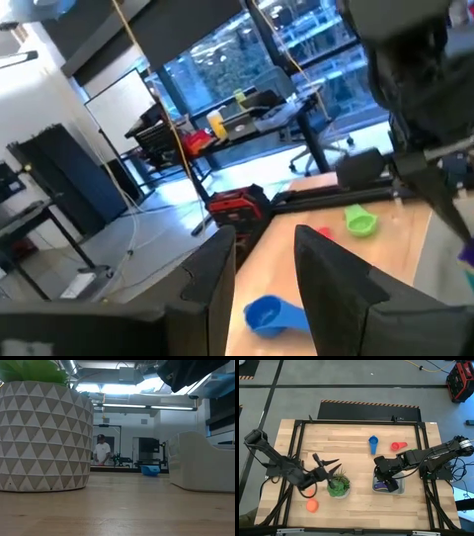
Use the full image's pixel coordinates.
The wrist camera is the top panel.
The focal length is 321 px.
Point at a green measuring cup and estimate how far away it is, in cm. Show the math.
Position in the image: (360, 221)
Edge pixels: (345, 221), (376, 221)
Size in the image = 376 − 345 = 31 px
Actual size ≈ 5.8 cm
Depth = focal length × actual size / size in the image = 321 × 5.8 / 31 = 60.1 cm
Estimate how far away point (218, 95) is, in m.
3.820
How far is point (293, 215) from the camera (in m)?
0.792
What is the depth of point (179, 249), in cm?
298.6
